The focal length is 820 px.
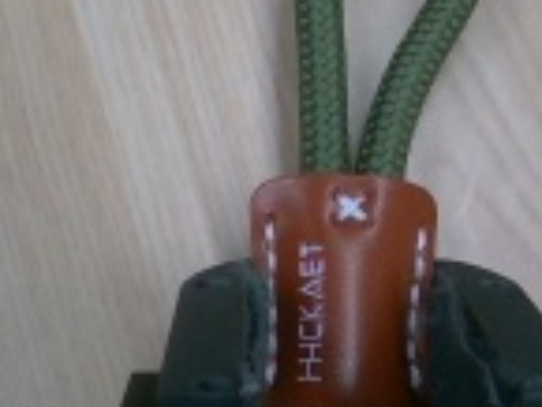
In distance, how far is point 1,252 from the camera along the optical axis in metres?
0.119

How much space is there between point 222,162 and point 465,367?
57 mm

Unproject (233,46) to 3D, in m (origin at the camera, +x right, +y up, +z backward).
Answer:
(-0.006, 0.024, -0.132)

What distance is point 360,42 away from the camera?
0.133m

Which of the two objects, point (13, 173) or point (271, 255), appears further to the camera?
point (13, 173)

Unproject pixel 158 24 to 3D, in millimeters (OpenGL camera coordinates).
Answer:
(-18, 28, -132)

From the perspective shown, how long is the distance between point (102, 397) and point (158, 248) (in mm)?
23

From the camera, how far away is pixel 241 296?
0.291ft

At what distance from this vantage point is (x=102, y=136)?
0.412ft

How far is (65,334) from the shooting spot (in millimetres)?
116

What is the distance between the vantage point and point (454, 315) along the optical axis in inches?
3.40

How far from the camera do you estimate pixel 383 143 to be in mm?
98

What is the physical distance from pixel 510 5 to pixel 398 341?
0.069m

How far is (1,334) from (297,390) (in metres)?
0.048

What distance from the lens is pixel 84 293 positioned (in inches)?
4.64

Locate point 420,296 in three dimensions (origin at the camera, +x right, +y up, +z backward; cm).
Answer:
(1.7, -1.1, -9.4)

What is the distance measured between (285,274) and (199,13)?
2.22 inches

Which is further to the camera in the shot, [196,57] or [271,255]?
[196,57]

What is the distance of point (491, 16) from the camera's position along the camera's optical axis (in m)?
0.135
